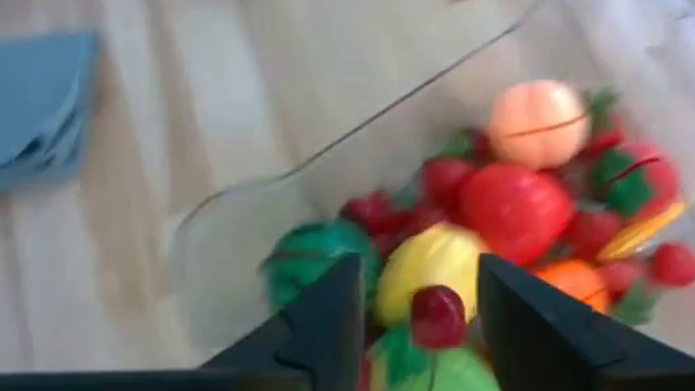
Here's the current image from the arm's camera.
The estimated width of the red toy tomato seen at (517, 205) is 5.3 centimetres.
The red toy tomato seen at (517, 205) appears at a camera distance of 22.6 centimetres.
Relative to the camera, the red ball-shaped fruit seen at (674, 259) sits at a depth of 24.7 centimetres.
